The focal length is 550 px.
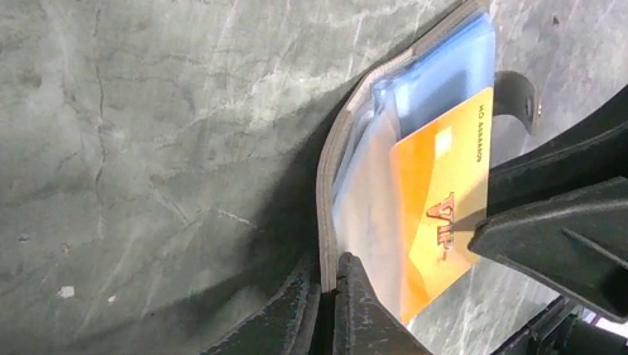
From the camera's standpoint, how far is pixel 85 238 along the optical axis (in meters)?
0.113

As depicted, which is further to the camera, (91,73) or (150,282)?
(150,282)

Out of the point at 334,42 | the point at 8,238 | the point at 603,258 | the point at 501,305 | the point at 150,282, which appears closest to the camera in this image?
the point at 8,238

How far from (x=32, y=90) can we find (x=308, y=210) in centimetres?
8.8

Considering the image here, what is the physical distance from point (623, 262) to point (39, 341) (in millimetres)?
201

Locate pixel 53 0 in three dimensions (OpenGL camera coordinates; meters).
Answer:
(-0.044, 0.030, -0.098)

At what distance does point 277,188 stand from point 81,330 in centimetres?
6.1

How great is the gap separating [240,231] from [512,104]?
0.182 metres

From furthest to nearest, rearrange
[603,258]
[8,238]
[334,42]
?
[603,258]
[334,42]
[8,238]

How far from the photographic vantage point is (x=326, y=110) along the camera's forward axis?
0.163m

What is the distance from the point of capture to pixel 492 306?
34.8 centimetres

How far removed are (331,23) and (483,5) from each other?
9.7 cm

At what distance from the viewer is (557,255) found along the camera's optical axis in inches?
8.21

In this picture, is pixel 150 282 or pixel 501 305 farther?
pixel 501 305

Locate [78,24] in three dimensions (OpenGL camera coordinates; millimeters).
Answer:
(-42, 27, -102)

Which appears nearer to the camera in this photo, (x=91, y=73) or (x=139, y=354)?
(x=91, y=73)

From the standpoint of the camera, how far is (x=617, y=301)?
0.704ft

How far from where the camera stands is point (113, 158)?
114 millimetres

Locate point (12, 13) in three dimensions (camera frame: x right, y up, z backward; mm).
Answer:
(-49, 27, -93)

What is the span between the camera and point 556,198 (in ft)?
0.654

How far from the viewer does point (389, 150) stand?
0.182 m

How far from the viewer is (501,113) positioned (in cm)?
26.3

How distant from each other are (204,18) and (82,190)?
0.044 metres
